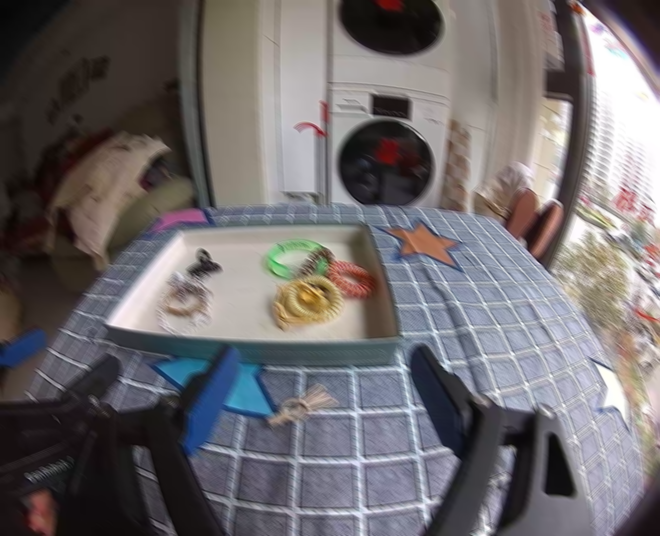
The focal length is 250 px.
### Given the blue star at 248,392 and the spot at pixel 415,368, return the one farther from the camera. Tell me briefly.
The blue star at 248,392, I'd say.

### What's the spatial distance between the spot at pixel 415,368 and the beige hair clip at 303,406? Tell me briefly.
About 11 cm, straight-line.

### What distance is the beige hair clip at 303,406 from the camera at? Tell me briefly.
Depth: 18 cm.

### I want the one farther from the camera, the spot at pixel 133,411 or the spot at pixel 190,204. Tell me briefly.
Looks like the spot at pixel 190,204.

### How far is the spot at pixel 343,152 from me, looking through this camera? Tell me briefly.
Roughly 116 cm from the viewpoint.

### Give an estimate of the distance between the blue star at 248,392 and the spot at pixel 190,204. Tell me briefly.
Just about 115 cm.

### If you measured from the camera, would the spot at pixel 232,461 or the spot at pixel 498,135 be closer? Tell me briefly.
The spot at pixel 232,461.

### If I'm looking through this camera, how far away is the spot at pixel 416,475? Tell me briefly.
Somewhere near 13 cm.

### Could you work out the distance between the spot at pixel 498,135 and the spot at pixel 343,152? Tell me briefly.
Roughly 80 cm.

